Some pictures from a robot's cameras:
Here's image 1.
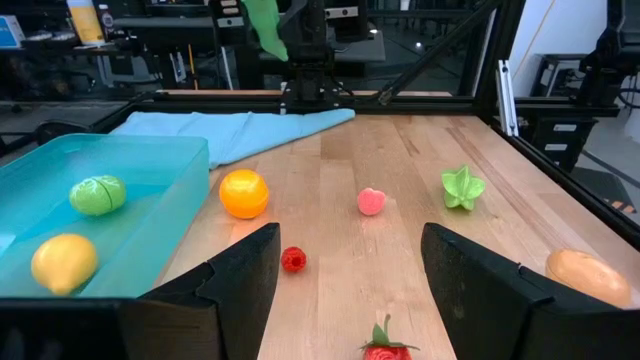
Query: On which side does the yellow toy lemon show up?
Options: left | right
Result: left
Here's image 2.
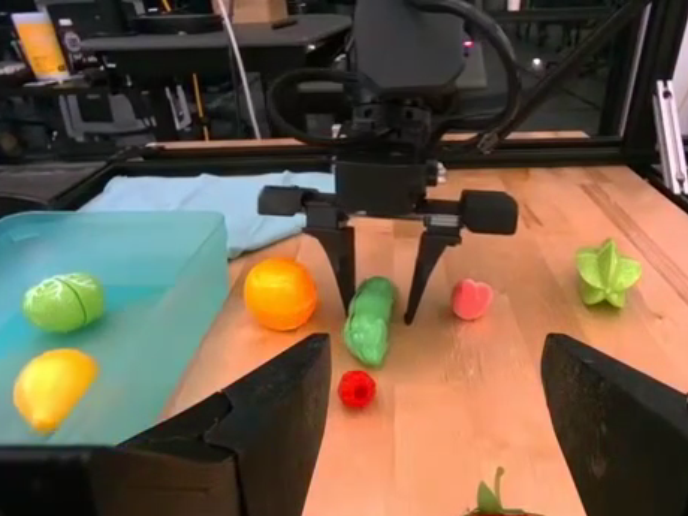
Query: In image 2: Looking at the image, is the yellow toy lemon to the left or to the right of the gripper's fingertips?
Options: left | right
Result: left
